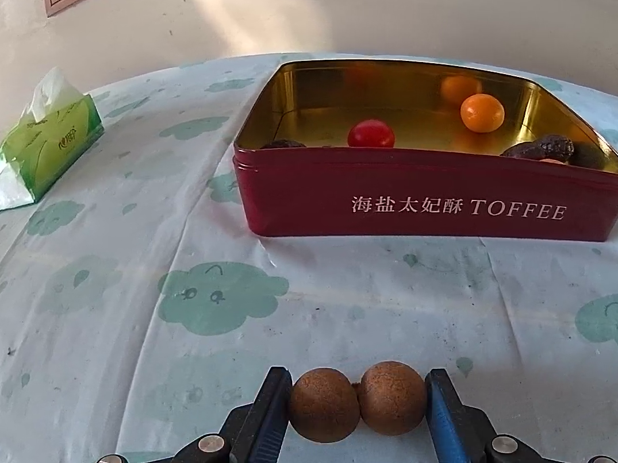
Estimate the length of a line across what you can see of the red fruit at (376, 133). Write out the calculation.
True size ≈ 3.0 cm
Opposite edges: (348, 133), (394, 134)
Size in pixels = √((394 − 348)² + (134 − 133)²) = 46 px
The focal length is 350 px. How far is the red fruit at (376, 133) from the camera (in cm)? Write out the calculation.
Distance = focal length × true size / size in pixels = 350 × 3.0 / 46 = 22.8 cm
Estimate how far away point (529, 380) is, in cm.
13.2
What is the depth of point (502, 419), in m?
0.122
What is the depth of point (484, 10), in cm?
46.0
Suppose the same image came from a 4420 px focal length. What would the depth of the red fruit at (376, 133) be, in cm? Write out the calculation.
Distance = focal length × true size / size in pixels = 4420 × 3.0 / 46 = 288.3 cm
